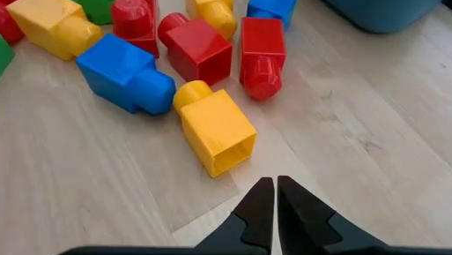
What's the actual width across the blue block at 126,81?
About 0.040 m across.
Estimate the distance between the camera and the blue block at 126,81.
It's roughly 0.175 m from the lens.
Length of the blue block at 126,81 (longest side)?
Probably 0.063 m.
